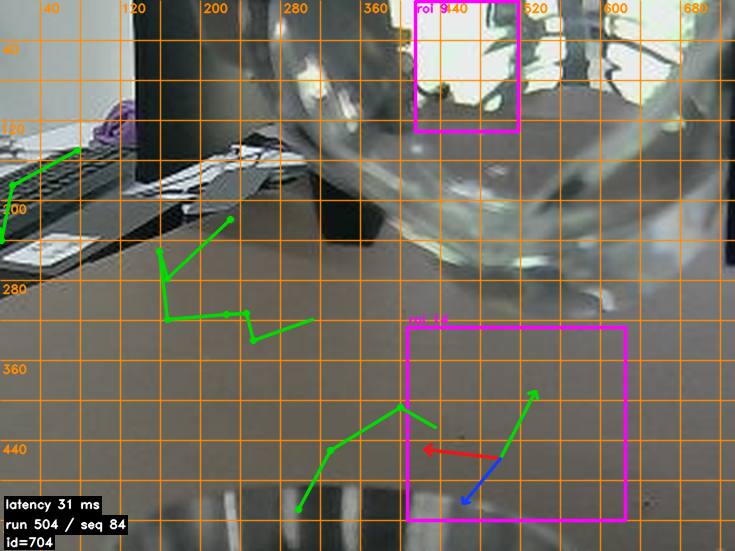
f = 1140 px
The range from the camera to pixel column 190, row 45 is 936 mm.
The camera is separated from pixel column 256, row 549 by 130 mm.
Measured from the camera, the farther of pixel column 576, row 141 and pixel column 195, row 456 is pixel column 195, row 456.
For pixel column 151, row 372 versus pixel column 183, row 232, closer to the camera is pixel column 151, row 372.
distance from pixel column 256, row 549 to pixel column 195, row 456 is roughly 433 mm
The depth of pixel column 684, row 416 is 608 mm.
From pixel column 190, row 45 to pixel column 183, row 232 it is 160 mm.
